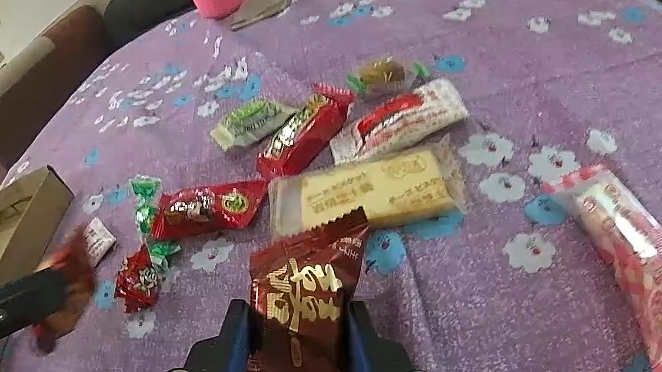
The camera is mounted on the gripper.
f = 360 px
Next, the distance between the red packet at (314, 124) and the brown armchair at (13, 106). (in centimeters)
About 149.1 cm.

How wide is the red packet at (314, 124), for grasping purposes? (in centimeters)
About 2.6 cm.

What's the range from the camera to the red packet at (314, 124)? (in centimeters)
About 19.3 cm.

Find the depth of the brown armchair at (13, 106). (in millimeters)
About 1077 mm.

